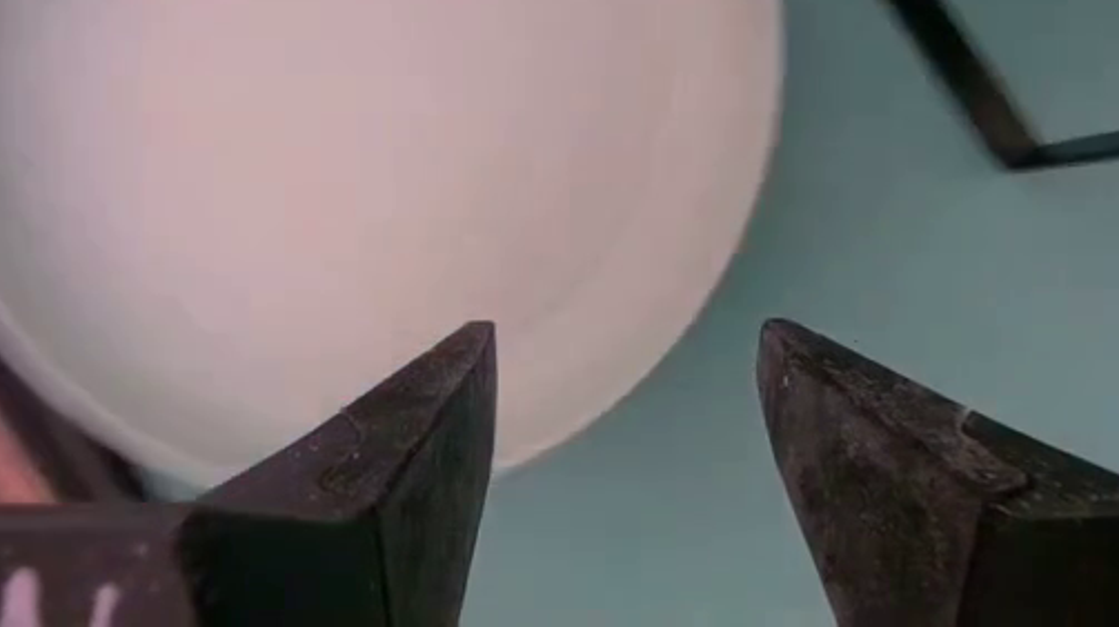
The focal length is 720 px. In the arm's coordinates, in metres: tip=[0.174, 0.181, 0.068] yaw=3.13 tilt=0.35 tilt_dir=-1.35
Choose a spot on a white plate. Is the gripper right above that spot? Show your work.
White plate: at (339, 74)
Going straight down, the gripper lands at: (641, 314)
Offset right in the image ≈ -0.074 m
Offset up in the image ≈ 0.057 m
Image right, in the arm's axes = (cos(yaw), sin(yaw)) = (cos(3.13), sin(3.13)) = (-1.000, 0.012)
Image up, in the arm's axes = (-sin(yaw), cos(yaw)) = (-0.012, -1.000)
Move = offset right × image right + offset up × image up = -0.074 × (-1.000, 0.012) + 0.057 × (-0.012, -1.000) = (0.073, -0.058) m
New position = tip + move = (0.174, 0.181) + (0.073, -0.058) = (0.247, 0.123) m
Length of the move = √(0.073² + (-0.058)²) = 0.093 m
Lined up (within 0.02 m)? 0.093 ≥ 0.02, so no
